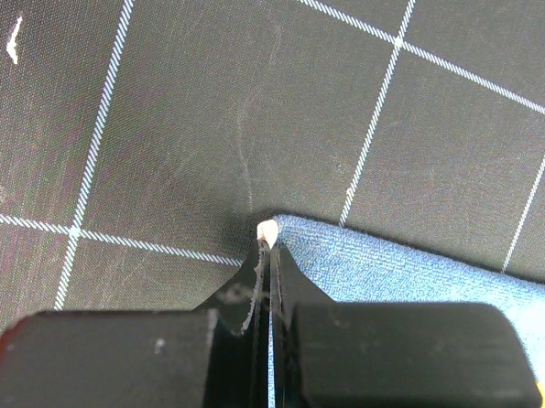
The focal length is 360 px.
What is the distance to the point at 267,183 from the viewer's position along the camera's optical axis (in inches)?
5.88

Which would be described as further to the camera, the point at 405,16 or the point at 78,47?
the point at 405,16

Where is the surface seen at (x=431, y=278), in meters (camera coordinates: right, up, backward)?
(0.078, -0.036, -0.173)

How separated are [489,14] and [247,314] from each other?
0.569 feet

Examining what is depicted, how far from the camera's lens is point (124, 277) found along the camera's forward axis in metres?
0.141

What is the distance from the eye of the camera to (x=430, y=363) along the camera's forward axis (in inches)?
1.19

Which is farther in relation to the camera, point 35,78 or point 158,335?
point 35,78

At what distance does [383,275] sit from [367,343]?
5.64 inches

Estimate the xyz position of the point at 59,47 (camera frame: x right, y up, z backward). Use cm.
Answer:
(-7.2, 5.3, -12.1)

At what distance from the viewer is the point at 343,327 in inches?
1.28

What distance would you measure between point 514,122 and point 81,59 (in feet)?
0.634

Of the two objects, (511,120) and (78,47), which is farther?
(511,120)

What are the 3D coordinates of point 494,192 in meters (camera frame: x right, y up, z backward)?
(0.114, 0.006, -0.181)

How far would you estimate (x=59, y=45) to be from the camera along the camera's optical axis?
0.398 ft

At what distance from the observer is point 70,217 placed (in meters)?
0.132

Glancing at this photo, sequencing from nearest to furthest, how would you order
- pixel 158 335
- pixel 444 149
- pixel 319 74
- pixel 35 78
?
pixel 158 335, pixel 35 78, pixel 319 74, pixel 444 149

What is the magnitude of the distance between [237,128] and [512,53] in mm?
137

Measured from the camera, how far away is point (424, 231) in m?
0.174

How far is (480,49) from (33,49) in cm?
18.1

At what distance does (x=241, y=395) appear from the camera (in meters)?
0.056

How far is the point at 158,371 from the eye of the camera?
30mm

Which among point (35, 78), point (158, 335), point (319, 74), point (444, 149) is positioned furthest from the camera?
point (444, 149)
